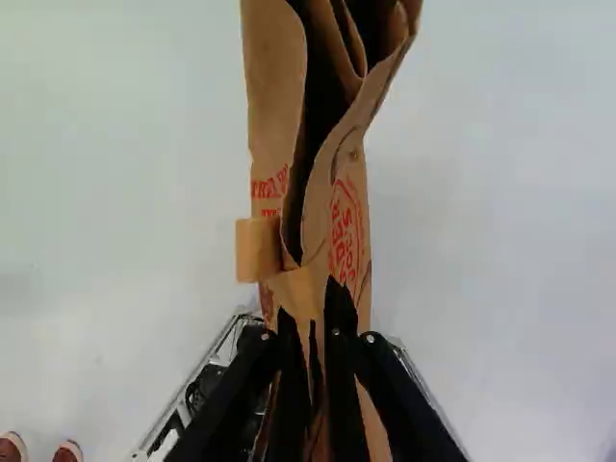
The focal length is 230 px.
Estimate the camera's range to point (x=127, y=335).
a. 0.84 m
b. 0.50 m
-> a
Measured from the camera, is point (x=513, y=439) farther than point (x=114, y=112)?
a. No
b. Yes
-> b
What depth would a depth sensor at the camera report for point (x=227, y=23)?
a. 0.23 m
b. 0.70 m
c. 0.40 m
d. 1.23 m
-> b
Measure the straight-line distance from point (x=166, y=29) to point (x=513, y=439).
a. 5.97 m
b. 1.12 m
c. 1.96 m
d. 3.42 m
-> c
How far away does point (x=158, y=276) sit from the point where this was shot?
a. 0.28 m
b. 0.47 m
c. 1.38 m
d. 0.81 m
-> d
